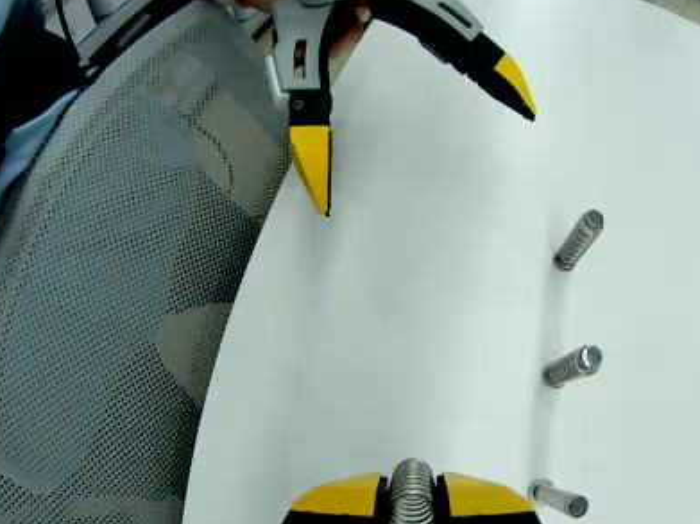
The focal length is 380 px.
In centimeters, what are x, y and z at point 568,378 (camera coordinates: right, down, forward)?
(11.7, 6.2, 17.2)

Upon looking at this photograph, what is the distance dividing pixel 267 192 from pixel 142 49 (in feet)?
0.594

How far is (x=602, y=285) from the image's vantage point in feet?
0.722

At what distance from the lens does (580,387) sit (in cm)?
19.5

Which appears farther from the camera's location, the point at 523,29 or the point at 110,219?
the point at 523,29

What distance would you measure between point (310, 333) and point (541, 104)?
0.291m

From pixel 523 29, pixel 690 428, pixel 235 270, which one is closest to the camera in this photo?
pixel 690 428

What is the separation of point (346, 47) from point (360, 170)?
10.0cm

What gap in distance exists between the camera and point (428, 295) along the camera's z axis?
0.240 meters

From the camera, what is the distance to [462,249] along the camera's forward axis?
0.822ft

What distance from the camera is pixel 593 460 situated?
0.564 ft

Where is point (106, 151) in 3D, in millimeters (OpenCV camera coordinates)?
(-180, -83, 226)

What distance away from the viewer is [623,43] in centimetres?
34.7

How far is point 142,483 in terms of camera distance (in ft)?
0.678

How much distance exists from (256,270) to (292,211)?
53 mm

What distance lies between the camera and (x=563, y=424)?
0.187 m

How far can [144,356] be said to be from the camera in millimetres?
250

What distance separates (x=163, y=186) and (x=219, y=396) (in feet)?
0.546

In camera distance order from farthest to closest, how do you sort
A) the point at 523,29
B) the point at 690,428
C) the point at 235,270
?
the point at 523,29
the point at 235,270
the point at 690,428

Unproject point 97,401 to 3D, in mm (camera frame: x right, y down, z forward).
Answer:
(-181, 89, 208)

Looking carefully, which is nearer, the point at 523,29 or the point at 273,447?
the point at 273,447

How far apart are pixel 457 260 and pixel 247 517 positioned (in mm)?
223

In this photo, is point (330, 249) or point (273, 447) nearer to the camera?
point (273, 447)
